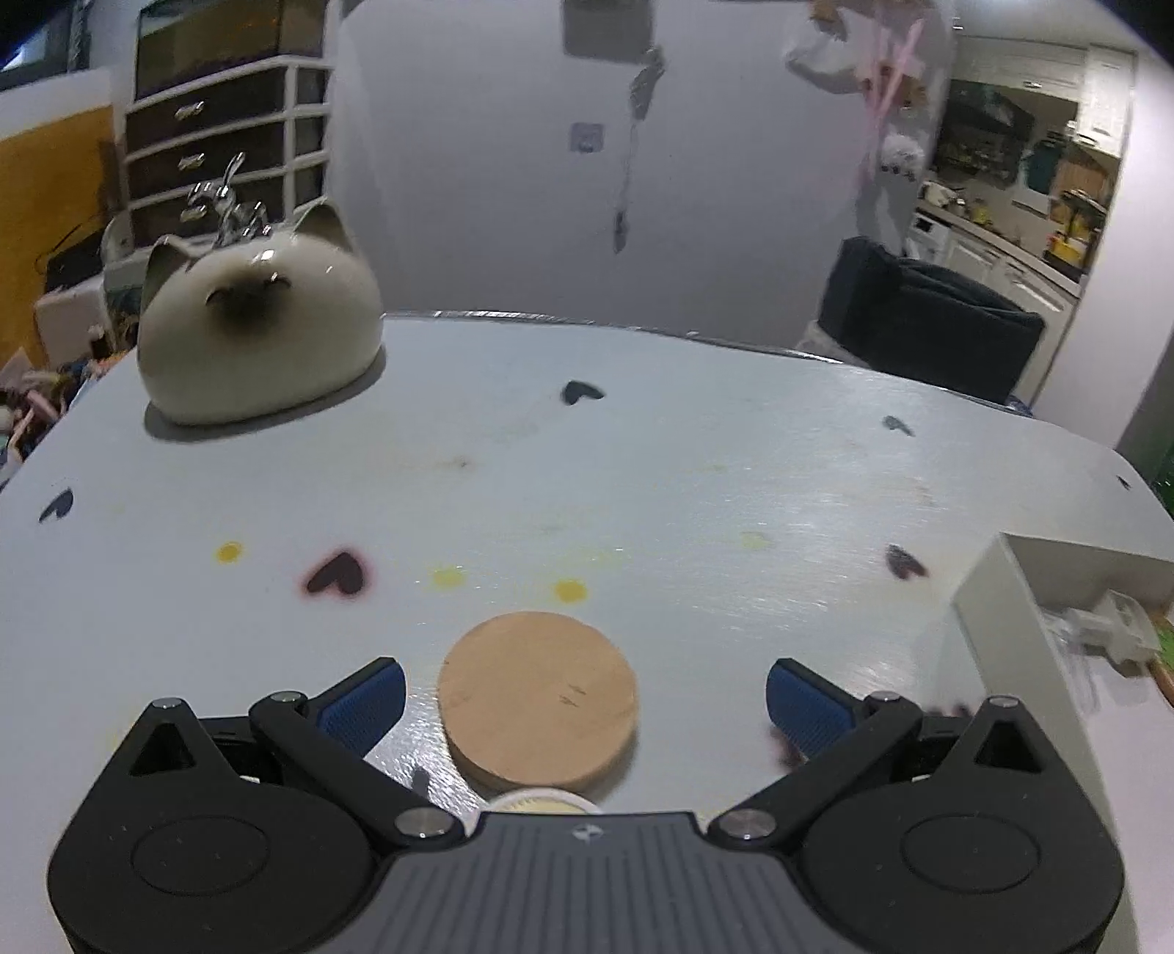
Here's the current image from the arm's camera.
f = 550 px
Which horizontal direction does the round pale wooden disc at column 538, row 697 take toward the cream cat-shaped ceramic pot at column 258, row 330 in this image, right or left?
left
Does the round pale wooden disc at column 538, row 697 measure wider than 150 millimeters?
no
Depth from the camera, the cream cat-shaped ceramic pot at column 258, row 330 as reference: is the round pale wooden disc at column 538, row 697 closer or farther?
closer
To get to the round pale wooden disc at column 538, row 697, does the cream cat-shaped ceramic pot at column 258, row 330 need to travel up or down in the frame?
down
